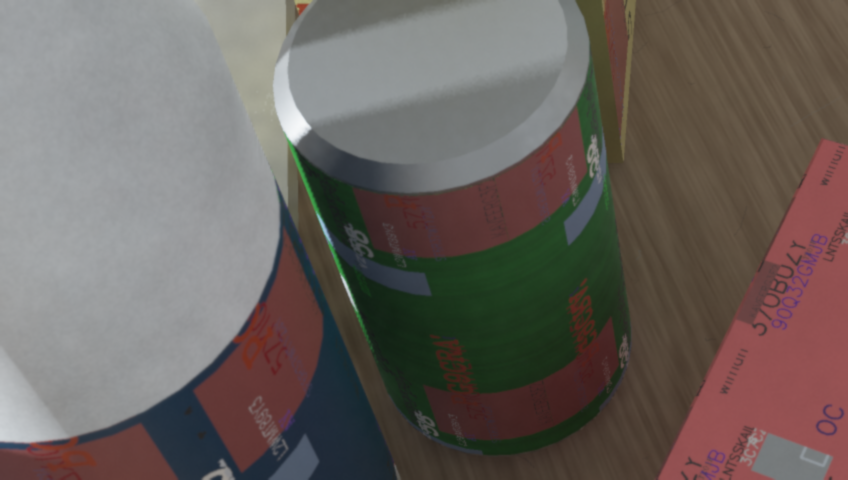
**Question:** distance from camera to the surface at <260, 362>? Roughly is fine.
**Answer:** 0.29 metres

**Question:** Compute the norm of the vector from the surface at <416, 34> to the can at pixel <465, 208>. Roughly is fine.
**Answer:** 0.04 metres

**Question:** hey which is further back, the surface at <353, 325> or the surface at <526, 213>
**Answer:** The surface at <353, 325>

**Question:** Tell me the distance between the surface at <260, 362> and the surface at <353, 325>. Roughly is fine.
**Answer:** 0.17 metres

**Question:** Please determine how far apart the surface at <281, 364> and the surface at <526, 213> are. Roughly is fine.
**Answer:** 0.07 metres

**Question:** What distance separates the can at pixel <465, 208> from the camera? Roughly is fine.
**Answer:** 0.34 metres

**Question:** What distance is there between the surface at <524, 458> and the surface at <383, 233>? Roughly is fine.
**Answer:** 0.10 metres

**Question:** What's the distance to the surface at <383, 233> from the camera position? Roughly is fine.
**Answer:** 0.35 metres

